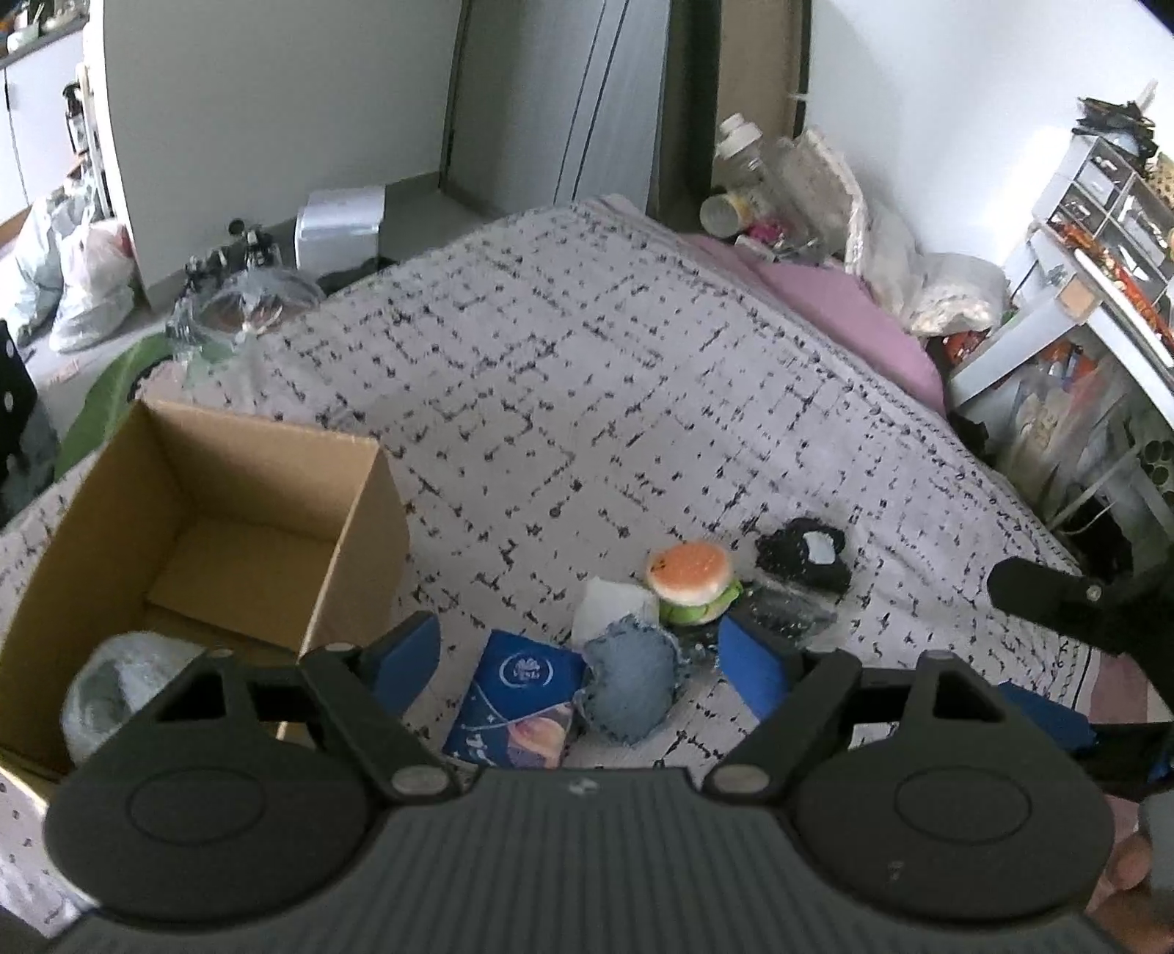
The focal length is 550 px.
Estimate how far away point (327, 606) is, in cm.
18.0
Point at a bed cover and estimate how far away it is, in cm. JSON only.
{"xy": [577, 395], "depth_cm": 39.1}
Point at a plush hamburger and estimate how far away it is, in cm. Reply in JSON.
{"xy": [695, 584], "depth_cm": 27.4}
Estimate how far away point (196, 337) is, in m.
0.825
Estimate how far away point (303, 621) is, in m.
0.253
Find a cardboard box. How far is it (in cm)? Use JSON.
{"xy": [258, 538], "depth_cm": 27.4}
